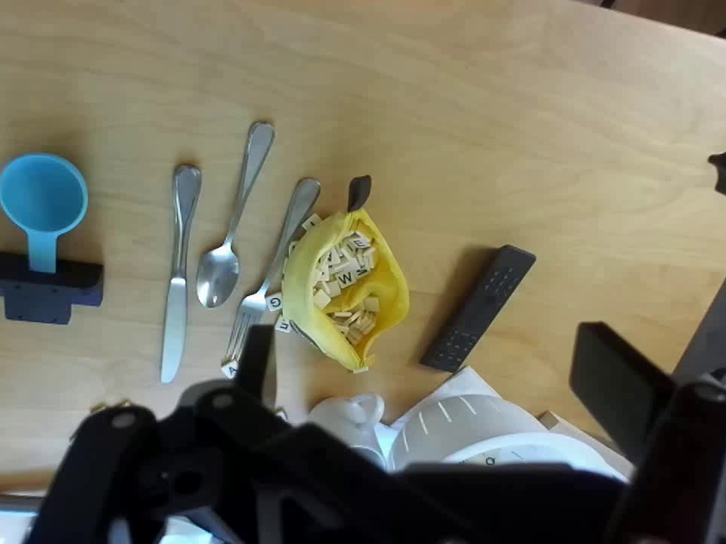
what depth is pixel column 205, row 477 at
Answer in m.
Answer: 0.112 m
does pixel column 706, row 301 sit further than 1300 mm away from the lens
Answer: no
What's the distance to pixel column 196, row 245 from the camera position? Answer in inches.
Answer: 21.7 in
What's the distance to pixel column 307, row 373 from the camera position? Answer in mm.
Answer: 656 mm
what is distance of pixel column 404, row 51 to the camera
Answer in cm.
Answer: 51.8 cm
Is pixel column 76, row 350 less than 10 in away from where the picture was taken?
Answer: no
